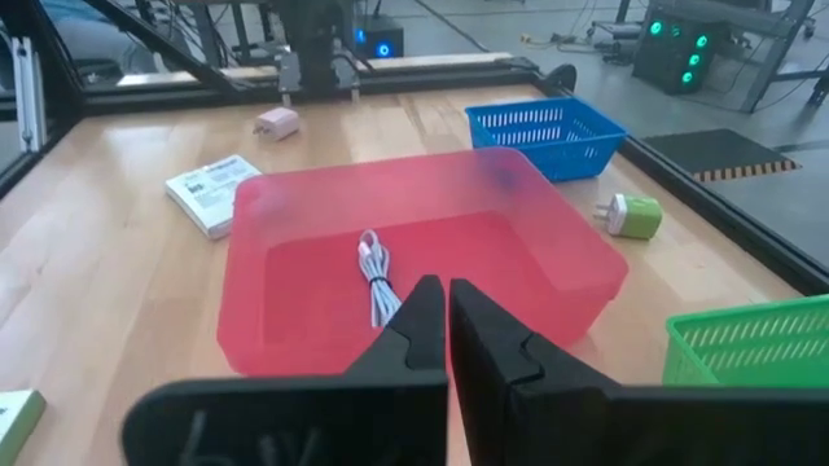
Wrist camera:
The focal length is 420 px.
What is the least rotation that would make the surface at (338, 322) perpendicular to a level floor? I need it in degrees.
around 90°

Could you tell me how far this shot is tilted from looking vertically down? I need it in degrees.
around 51°

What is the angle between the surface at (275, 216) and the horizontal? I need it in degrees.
around 84°

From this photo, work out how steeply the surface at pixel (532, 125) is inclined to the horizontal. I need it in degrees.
around 78°

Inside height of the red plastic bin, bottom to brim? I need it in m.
around 0.06 m

